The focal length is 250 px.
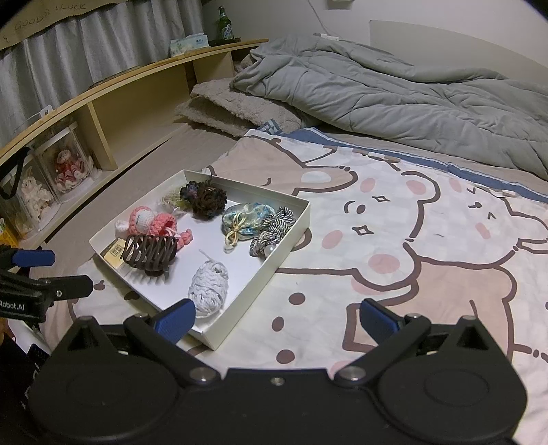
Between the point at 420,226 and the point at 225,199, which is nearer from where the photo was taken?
the point at 420,226

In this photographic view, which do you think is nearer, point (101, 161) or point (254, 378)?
point (254, 378)

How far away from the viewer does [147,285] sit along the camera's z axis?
36.6 cm

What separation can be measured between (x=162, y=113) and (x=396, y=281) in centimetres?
117.2

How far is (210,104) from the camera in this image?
2.681 ft

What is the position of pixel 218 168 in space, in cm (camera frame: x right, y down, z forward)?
(-14.5, -17.0, 59.2)

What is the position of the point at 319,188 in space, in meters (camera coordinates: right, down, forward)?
(0.082, -0.104, 0.515)

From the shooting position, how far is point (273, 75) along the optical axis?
68.8 centimetres

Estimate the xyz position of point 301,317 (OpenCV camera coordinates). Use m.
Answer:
(0.028, 0.098, 0.307)

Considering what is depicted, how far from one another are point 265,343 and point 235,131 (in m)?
0.700

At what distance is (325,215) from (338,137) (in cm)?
40.2

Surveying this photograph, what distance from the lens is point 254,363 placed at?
0.268 m

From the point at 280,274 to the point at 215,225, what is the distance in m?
0.168

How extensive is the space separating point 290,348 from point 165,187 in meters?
0.424

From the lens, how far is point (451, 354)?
54 mm

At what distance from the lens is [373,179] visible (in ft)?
1.649

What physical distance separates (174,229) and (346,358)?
35.6 cm

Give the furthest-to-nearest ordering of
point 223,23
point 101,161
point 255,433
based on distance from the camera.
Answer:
point 223,23, point 101,161, point 255,433

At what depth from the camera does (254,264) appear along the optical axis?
0.384 meters

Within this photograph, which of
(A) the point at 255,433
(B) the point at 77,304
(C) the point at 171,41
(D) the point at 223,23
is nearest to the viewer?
(A) the point at 255,433

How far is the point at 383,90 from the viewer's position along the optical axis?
2.254 feet

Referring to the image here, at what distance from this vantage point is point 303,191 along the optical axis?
51.4 centimetres

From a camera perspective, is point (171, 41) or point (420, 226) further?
point (171, 41)
